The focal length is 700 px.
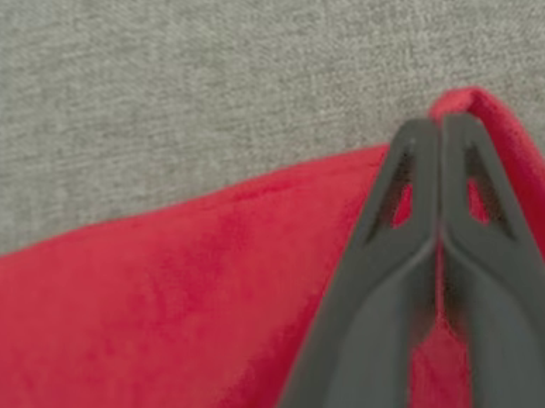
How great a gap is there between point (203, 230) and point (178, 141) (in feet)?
0.054

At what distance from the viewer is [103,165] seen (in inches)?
5.13

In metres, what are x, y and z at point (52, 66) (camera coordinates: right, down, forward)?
(-0.040, -0.025, 0.135)

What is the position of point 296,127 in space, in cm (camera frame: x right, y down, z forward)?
(0.4, -1.3, 12.4)

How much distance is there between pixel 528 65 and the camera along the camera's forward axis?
0.383ft

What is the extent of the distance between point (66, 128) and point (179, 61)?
0.023 meters

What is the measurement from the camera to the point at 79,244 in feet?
0.425

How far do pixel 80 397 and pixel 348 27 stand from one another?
2.97 inches

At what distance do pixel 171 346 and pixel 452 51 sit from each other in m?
0.069

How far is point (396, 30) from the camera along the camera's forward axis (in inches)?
4.81

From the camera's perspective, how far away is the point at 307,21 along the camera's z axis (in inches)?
4.95

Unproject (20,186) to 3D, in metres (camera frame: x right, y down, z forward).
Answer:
(-0.043, -0.004, 0.133)

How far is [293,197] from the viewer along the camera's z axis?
0.401 feet

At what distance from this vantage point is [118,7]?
0.133 meters

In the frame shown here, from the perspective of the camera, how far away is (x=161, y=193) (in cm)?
12.8

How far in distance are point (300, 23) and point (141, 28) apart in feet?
0.097

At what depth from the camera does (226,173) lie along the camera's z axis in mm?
126
